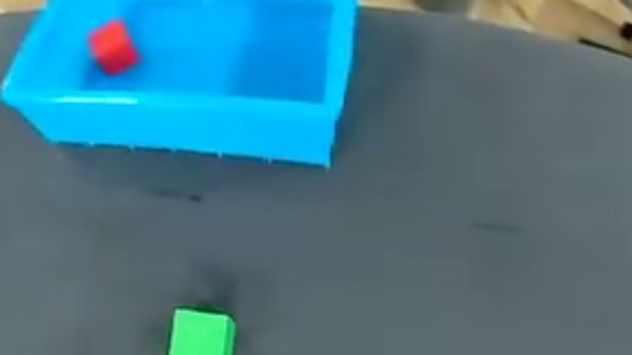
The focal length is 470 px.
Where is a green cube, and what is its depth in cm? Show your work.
Location: (202, 342)
Edges: (169, 335), (235, 344)
Size in pixels = sqrt((235 - 169)**2 + (344 - 335)**2) = 67 px
Physical size ~ 3.6 cm
Depth = focal length * physical size / size in pixels = 470 * 3.6 / 67 = 25.3 cm
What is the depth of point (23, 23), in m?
0.371
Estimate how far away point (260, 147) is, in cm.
28.6
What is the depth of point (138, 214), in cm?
29.4
